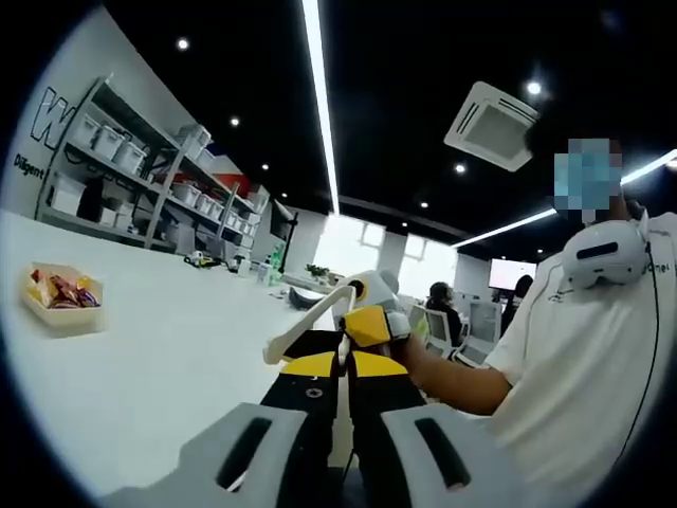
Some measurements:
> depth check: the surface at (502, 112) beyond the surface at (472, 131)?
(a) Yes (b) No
(b)
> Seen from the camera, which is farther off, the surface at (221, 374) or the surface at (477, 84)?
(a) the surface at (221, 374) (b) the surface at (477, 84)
(b)
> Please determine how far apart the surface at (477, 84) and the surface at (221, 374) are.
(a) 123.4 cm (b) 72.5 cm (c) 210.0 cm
(c)
